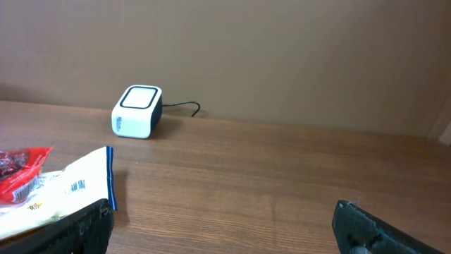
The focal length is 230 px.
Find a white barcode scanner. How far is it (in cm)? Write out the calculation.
Pixel: (138, 109)
Endpoints: (113, 108), (162, 113)
Apparent size = √((162 - 113)² + (113 - 108)²) = 49 px
Actual size ≈ 10.7 cm
Distance = focal length × actual size / apparent size = 230 × 10.7 / 49 = 50.2 cm
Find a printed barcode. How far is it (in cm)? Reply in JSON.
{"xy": [22, 191], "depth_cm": 28.0}
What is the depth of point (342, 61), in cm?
54.8
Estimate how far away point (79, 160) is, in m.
0.360
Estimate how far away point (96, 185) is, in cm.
31.2
